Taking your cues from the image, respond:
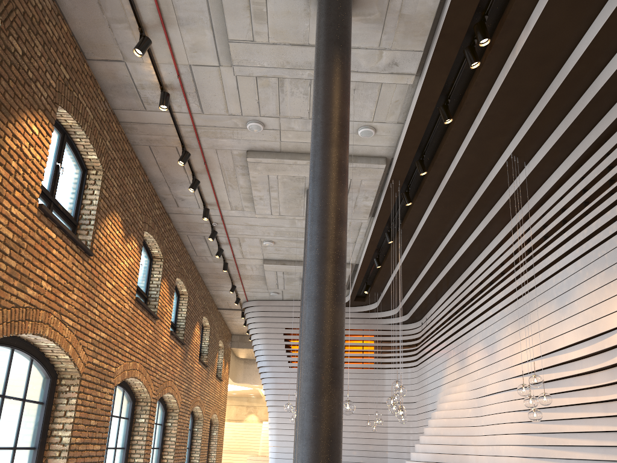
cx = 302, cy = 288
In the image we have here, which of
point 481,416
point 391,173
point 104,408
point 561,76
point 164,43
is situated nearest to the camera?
point 561,76

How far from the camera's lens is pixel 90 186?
7.68 m

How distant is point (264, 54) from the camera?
6509mm

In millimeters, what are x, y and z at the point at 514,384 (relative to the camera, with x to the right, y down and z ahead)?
(3515, 1585, 8785)

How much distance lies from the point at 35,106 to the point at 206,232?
6.74 m

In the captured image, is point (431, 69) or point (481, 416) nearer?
point (431, 69)

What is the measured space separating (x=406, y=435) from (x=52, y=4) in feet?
45.2

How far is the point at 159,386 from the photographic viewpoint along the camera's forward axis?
37.8 feet

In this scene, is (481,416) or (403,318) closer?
(481,416)

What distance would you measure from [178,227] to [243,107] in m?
5.04

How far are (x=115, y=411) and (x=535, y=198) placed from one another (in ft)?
26.8

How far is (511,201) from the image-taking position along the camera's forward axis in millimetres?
8627

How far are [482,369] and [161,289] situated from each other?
6.74 metres

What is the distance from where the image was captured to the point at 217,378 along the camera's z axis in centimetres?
2009

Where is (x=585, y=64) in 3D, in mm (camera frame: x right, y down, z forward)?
(3116, -2469, 5837)

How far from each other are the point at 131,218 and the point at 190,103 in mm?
2396

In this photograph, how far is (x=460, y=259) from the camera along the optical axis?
37.1ft

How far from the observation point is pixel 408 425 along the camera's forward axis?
15.9m

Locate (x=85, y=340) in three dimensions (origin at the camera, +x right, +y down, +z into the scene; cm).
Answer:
(-302, 72, 742)

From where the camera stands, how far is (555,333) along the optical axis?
24.4 feet

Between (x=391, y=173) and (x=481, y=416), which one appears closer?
(x=391, y=173)

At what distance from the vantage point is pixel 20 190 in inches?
217

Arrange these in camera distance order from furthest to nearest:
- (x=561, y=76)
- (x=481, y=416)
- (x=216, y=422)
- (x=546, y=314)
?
(x=216, y=422) → (x=481, y=416) → (x=546, y=314) → (x=561, y=76)
